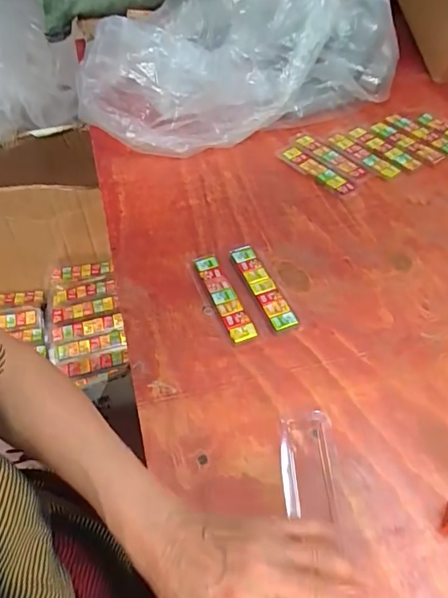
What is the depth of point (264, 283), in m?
0.496
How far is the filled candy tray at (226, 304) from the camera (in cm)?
49.4
